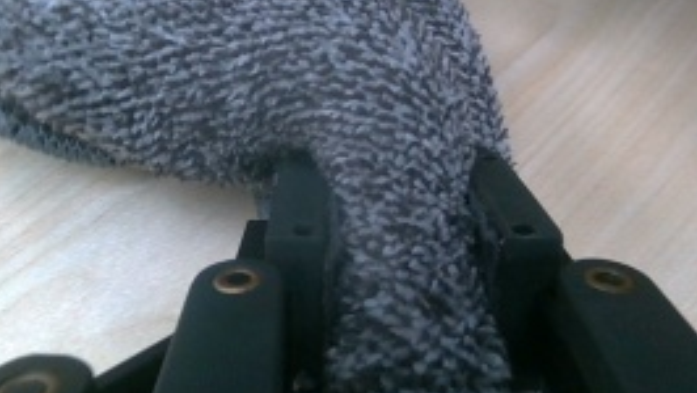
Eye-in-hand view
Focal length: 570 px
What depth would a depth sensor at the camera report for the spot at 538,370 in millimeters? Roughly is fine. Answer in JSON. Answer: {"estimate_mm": 76}
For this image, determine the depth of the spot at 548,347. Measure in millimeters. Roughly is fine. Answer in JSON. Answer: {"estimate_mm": 73}
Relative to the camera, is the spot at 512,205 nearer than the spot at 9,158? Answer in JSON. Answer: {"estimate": true}
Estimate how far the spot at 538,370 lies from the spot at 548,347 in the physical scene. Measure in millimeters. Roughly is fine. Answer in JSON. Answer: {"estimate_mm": 5}
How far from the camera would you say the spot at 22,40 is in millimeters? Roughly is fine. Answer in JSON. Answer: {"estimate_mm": 77}
